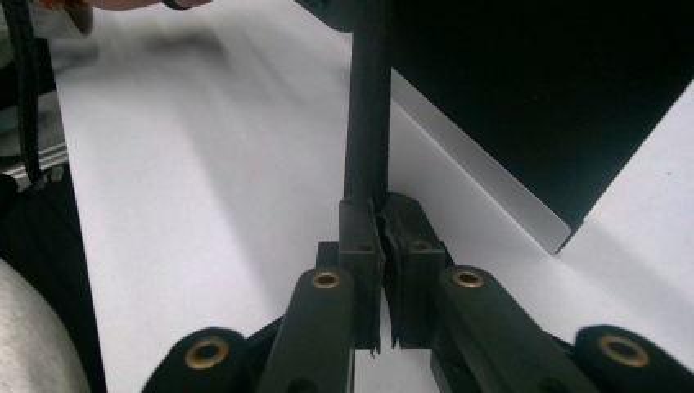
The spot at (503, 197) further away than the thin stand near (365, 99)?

yep

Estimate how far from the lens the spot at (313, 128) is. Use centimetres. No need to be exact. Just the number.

20

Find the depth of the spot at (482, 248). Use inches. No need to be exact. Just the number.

6

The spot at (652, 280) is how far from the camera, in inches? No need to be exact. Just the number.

6

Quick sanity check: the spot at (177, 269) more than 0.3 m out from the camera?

nope

